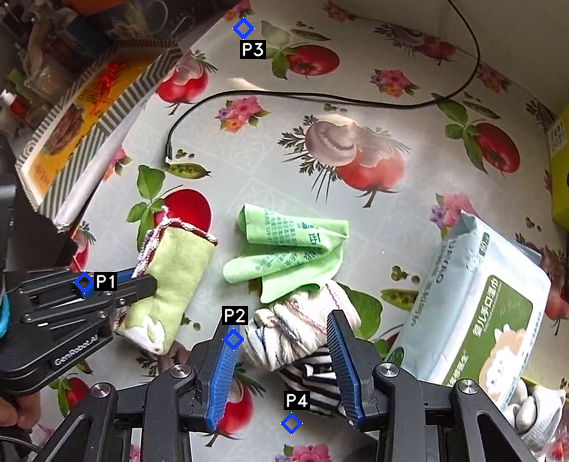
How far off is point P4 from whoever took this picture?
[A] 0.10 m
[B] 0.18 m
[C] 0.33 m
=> B
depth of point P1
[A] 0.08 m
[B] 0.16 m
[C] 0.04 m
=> B
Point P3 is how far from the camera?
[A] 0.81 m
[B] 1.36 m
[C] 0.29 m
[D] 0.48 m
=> C
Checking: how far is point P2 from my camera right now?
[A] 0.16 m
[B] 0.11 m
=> B
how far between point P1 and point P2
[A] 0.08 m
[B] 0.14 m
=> B
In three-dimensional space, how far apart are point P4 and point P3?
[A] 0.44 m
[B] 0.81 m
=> A
